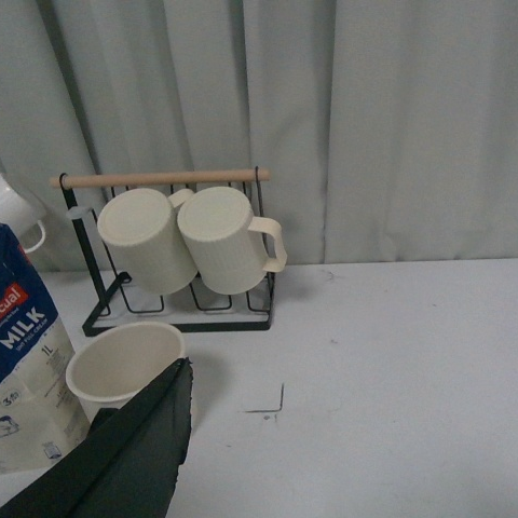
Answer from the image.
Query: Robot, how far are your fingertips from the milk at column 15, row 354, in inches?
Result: 12.0 in, roughly.
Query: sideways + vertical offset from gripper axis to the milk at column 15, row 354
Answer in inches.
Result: Go 8.8 in left and 5.5 in down.
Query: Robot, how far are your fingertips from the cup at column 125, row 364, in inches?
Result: 14.2 in, roughly.
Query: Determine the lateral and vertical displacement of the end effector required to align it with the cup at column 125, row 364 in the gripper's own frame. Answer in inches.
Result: The gripper should go 7.3 in left and 8.4 in down.
